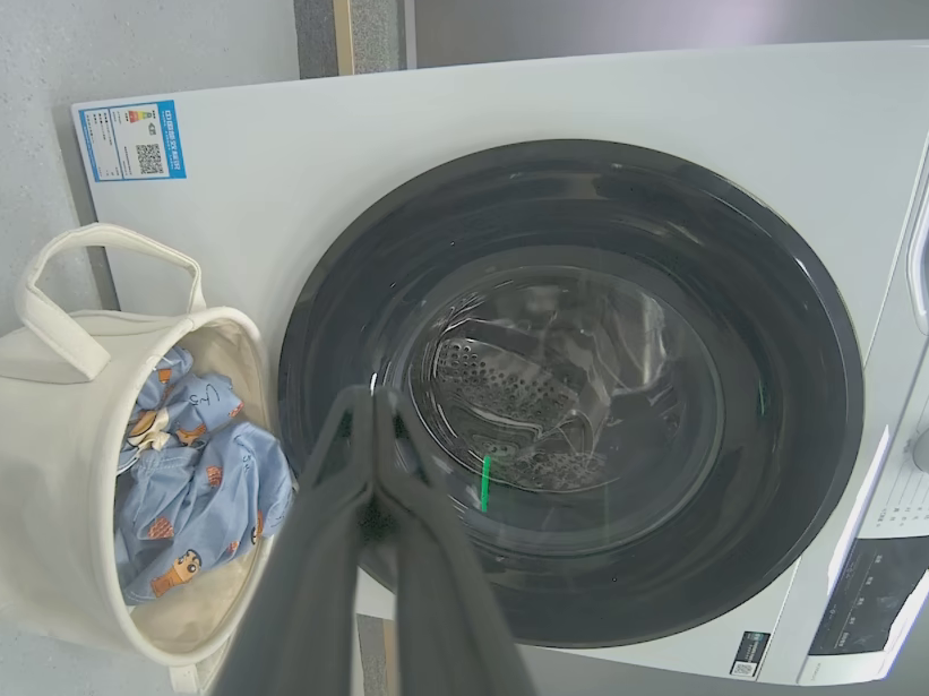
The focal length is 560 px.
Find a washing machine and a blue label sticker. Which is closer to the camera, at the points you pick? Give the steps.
Washing machine: pixel (690, 266), depth ≈ 42.2 cm
Blue label sticker: pixel (132, 132), depth ≈ 49.0 cm
Depths: 42.2 < 49.0
Closer to the camera: washing machine
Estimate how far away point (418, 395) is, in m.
0.565
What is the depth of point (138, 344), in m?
0.386
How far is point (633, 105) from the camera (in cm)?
40.1
